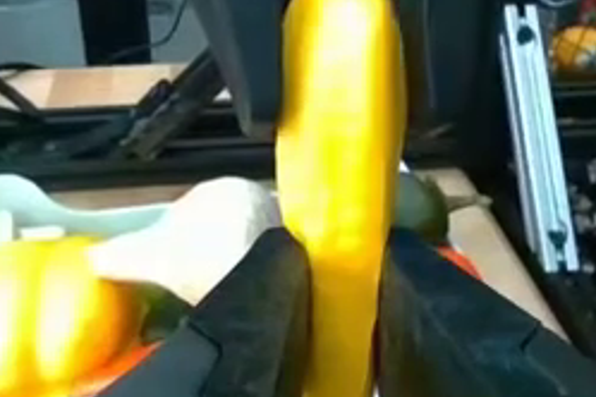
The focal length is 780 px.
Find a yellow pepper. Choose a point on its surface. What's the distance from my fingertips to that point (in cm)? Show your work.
Where the fingertips would meet: at (344, 260), depth: about 11.0 cm
Yellow pepper: at (343, 46), depth: about 10.7 cm
Ahead = object depth - fingertip depth = 10.7 - 11.0 = -0.3 cm
Right of the fingertips: about 0.0 cm
Down from the fingertips: about -3.0 cm
Straight-line distance = sqrt(ahead^2 + right^2 + down^2) = sqrt((-0.3)^2 + 0.0^2 + (-3.0)^2) = 3.0 cm
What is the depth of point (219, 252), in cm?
25.1
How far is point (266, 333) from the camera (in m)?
0.072
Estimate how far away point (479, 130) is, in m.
0.473
